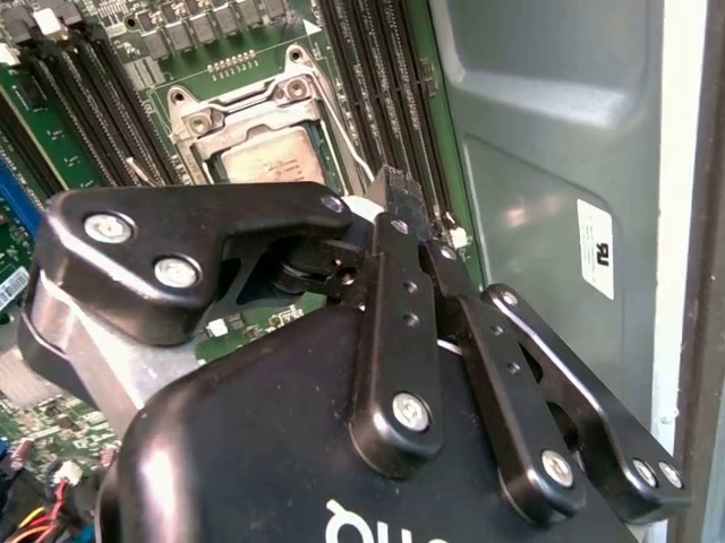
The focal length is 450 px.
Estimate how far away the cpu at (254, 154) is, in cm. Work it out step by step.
Actual size ≈ 4.4 cm
Opposite edges: (222, 154), (316, 154)
Size in the image = 316 − 222 = 94 px
Depth = focal length × actual size / size in the image = 450 × 4.4 / 94 = 21.1 cm
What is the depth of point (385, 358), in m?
0.076
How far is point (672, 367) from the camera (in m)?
0.113
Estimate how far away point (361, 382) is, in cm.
7.3
